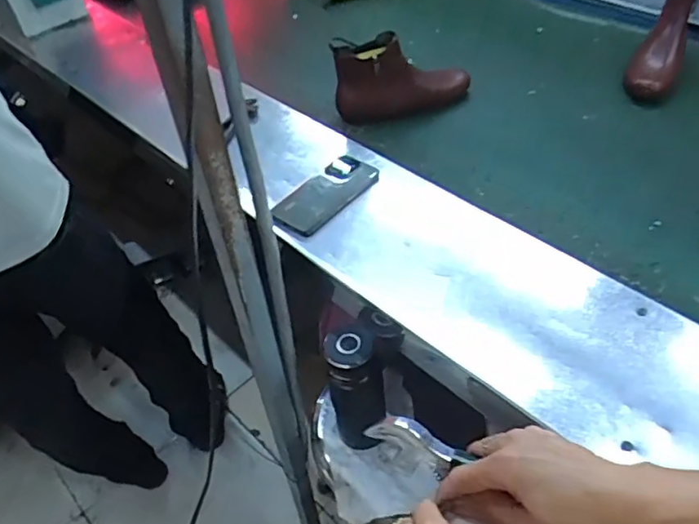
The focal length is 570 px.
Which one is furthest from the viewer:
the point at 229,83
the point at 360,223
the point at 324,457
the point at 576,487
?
the point at 324,457

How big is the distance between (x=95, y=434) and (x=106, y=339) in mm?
220

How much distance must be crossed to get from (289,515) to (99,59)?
3.784ft

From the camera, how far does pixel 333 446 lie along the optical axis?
0.877 m

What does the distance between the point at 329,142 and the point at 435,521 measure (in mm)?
695

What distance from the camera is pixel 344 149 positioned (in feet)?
3.038

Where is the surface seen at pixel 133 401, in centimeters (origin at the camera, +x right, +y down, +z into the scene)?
(-58.3, 37.5, 153.8)

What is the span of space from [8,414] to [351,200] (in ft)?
2.445

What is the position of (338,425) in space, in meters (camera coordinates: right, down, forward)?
(-0.016, 0.252, 0.878)

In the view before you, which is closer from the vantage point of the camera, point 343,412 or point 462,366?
point 462,366

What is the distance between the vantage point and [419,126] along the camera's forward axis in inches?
41.07

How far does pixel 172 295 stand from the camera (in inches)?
66.07

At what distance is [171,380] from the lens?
1.204 meters

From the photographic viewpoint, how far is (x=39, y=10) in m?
1.273

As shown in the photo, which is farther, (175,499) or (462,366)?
(175,499)

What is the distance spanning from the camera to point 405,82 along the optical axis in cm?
99.7

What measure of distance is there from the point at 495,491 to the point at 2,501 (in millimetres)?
1380

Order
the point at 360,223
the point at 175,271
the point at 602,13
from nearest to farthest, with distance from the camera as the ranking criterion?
the point at 360,223
the point at 602,13
the point at 175,271

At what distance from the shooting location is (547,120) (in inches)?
40.19

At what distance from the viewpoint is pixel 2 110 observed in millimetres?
703

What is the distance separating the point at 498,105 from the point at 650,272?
461 mm

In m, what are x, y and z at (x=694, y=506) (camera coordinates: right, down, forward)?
(0.206, 0.146, 0.339)

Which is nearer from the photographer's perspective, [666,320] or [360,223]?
[666,320]
